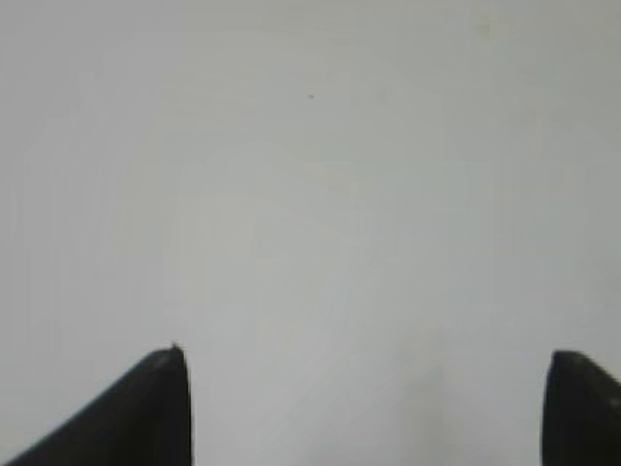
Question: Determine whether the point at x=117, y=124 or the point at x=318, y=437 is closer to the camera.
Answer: It looks like the point at x=318, y=437 is nearer.

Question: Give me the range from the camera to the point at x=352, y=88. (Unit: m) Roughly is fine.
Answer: The camera is 0.38 metres from the point at x=352, y=88.

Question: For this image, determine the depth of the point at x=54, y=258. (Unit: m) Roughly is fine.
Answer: The point at x=54, y=258 sits about 0.35 metres away.

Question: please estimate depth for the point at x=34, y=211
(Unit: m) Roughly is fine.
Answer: The point at x=34, y=211 sits about 0.36 metres away.

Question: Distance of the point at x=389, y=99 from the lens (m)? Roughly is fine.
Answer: Around 0.37 metres.

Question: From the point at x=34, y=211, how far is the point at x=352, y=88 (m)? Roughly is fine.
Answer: The distance is about 0.17 metres.

